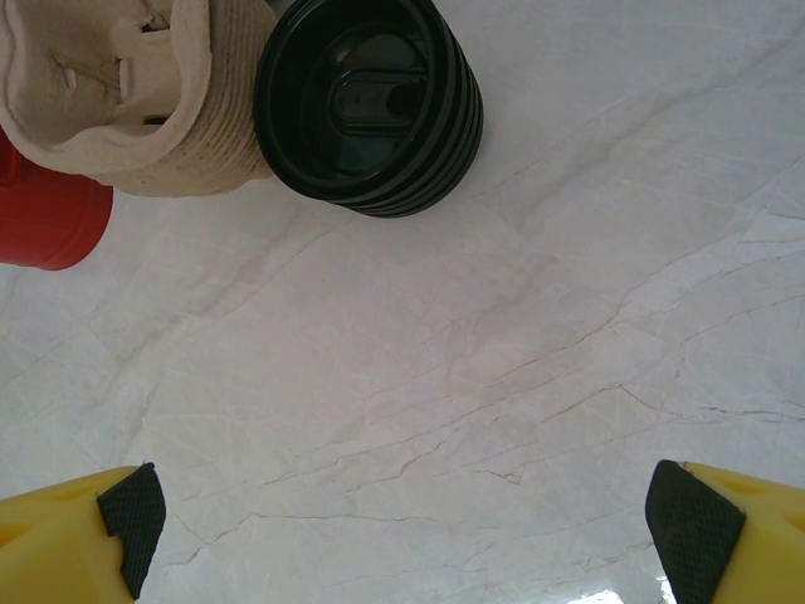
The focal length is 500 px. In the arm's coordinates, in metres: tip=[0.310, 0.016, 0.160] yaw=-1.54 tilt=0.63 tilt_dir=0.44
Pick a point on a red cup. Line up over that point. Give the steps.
Red cup: at (54, 214)
Spot straight below the gripper: (490, 411)
Error right in the image ≈ -0.243 m
Error up in the image ≈ 0.111 m
Image right, in the arm's axes = (cos(yaw), sin(yaw)) = (cos(-1.54), sin(-1.54)) = (0.031, -1.000)
Image up, in the arm's axes = (-sin(yaw), cos(yaw)) = (1.000, 0.031)
Move = error right × image right + error up × image up = -0.243 × (0.031, -1.000) + 0.111 × (1.000, 0.031) = (0.103, 0.246) m
New position = tip + move = (0.310, 0.016) + (0.103, 0.246) = (0.413, 0.262) m
Distance to move = √(0.103² + 0.246²) = 0.267 m
Lined up to begin with (within 0.02 m)? 0.267 ≥ 0.02, so no
